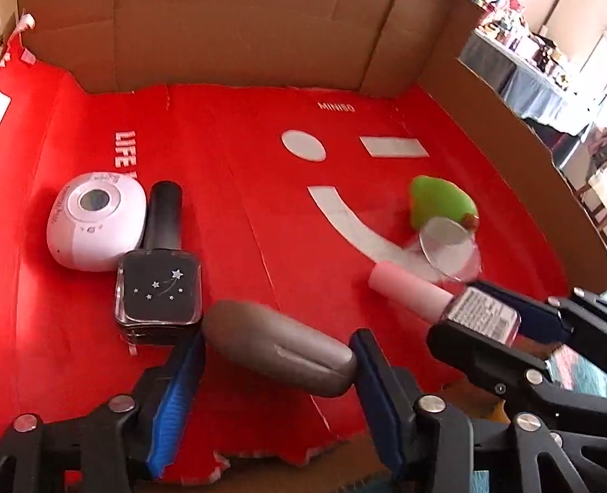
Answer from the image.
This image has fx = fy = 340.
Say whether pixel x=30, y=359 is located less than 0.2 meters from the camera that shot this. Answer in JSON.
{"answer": true}

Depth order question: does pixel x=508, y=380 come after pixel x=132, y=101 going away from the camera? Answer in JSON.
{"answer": false}

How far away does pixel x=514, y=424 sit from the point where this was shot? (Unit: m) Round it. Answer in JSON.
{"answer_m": 0.07}

